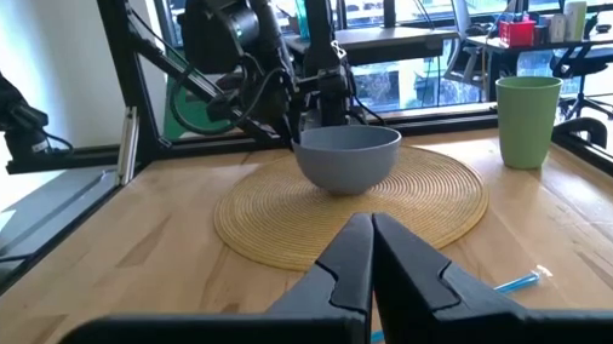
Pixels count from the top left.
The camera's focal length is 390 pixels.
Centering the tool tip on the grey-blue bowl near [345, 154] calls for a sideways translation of 2 millimeters to the left.
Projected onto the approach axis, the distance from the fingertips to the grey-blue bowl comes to 336 millimeters.
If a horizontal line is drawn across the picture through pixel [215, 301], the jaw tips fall above it.
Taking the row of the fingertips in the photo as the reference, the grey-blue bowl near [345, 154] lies above it.
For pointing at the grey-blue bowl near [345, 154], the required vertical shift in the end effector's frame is down.
